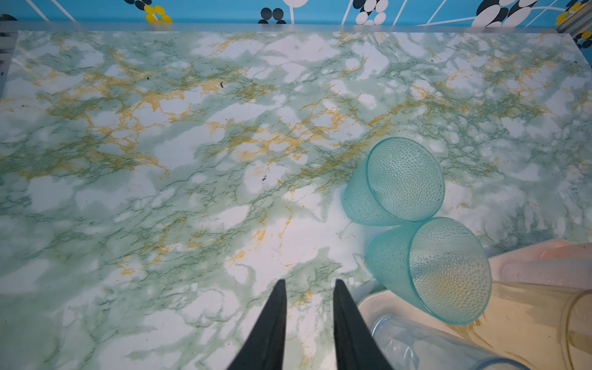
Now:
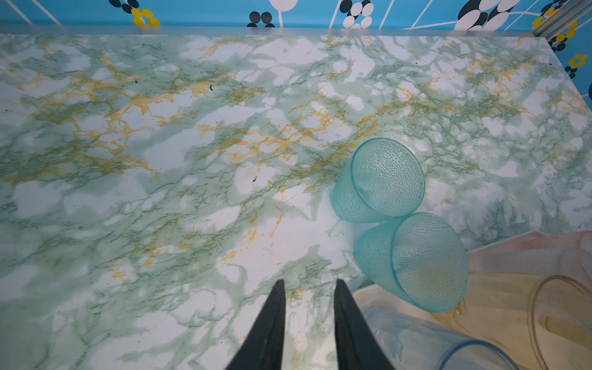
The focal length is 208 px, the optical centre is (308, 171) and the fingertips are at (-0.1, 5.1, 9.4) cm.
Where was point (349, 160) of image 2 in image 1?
[363, 160]
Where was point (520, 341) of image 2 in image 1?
[551, 360]
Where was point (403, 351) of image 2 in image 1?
[420, 364]
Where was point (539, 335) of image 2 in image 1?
[573, 355]
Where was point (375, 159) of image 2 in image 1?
[390, 159]
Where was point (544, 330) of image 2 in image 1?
[578, 349]
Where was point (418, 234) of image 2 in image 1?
[435, 239]
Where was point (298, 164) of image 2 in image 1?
[308, 163]
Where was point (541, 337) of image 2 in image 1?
[575, 357]
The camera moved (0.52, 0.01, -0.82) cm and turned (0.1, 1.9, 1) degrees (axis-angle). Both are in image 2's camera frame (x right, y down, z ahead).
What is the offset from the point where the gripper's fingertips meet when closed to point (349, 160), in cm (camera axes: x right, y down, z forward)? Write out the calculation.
In image 1: (363, 160)
Lens distortion: small
With the camera's turn undone = (363, 160) rotated by (-0.1, -1.9, -1) degrees = (355, 160)
Disparity in x = 355 - 349 = 6 px, too small to triangulate
Depth ~ 20.9 cm
Right of the camera = (x - centre x) * depth / focal length = (349 - 308) * 20.9 / 208 = 4.1 cm
Down from the camera = (y - centre y) * depth / focal length = (160 - 171) * 20.9 / 208 = -1.1 cm
From the fingertips = (right, down, depth) - fingertips = (4.1, -1.1, 20.9) - (-0.1, 5.1, 9.4) = (4.2, -6.2, 11.5) cm
Would the fingertips close on that exact spot? no
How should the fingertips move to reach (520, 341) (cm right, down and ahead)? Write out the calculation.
In image 1: (551, 360)
Lens distortion: small
With the camera's turn undone = (551, 360) rotated by (-0.1, -1.9, -1) degrees = (539, 350)
Disparity in x = 539 - 520 = 19 px
Pixels from centre = 539 - 308 = 231 px
Depth = (focal length * move right - pixels from centre * move ahead) / disparity = (208 * 0.52 - 231 * (-0.82)) / 19 = (108.16 - (-189.42)) / 19 = 297.58 / 19 = 15.7 cm
Right of the camera ~ 16.0 cm
Down from the camera ~ 12.2 cm
From the fingertips = (right, down, depth) - fingertips = (16.0, 12.2, 15.7) - (-0.1, 5.1, 9.4) = (16.1, 7.1, 6.3) cm
Would the fingertips close on that exact spot? no
